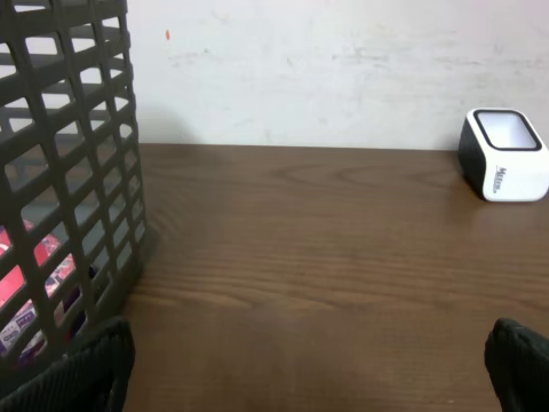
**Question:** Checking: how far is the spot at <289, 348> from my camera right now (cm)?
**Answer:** 28.7 centimetres.

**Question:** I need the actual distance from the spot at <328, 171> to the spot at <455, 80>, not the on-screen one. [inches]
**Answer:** 9.1 inches.

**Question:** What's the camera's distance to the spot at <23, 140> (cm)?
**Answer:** 17.8 centimetres.

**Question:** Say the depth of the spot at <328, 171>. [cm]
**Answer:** 54.0 centimetres.

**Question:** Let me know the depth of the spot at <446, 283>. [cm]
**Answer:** 33.7 centimetres.

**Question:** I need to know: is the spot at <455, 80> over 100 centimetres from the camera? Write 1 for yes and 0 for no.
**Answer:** 0

